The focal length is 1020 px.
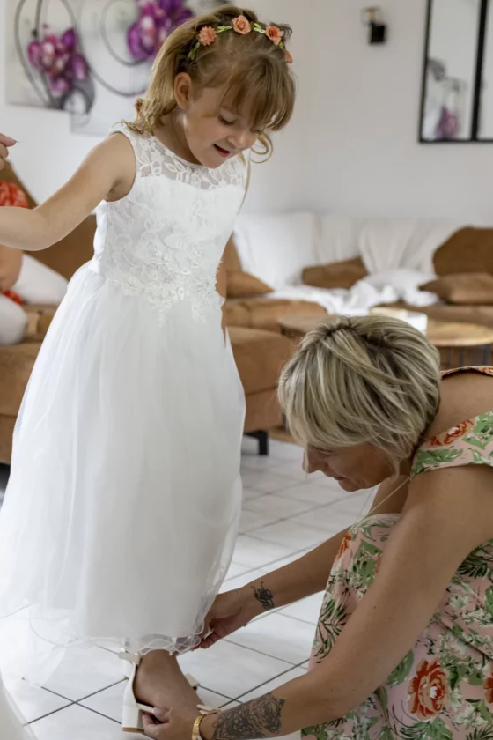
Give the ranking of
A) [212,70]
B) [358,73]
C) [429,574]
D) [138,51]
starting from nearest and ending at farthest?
[429,574] < [212,70] < [138,51] < [358,73]

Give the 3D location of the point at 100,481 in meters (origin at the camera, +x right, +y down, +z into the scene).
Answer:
(-0.26, 0.20, 1.83)

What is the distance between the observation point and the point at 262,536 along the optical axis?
122 inches

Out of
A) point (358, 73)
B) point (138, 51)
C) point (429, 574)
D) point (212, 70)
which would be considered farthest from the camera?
point (358, 73)

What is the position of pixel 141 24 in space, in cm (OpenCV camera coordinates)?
(-55, -179, 538)

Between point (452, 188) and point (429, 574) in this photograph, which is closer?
point (429, 574)

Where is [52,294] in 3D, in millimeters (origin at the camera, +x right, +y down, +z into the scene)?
(-766, -297, 4011)

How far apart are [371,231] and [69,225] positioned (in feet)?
15.2

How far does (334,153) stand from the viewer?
6771 mm

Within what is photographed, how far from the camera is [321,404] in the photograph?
143cm

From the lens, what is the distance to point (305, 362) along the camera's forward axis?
1.47 metres

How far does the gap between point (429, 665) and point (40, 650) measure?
35.8 inches

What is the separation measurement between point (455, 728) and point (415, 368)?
20.3 inches

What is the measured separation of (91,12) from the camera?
509 centimetres

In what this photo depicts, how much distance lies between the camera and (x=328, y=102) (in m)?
6.76

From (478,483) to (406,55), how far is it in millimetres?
5461

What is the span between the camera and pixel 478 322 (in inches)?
207

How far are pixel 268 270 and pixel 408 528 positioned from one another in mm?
4501

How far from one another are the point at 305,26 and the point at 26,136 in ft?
8.41

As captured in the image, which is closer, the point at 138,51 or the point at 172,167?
the point at 172,167

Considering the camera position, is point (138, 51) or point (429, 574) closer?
point (429, 574)

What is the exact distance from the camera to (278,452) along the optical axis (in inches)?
169

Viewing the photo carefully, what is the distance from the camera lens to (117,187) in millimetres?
1873
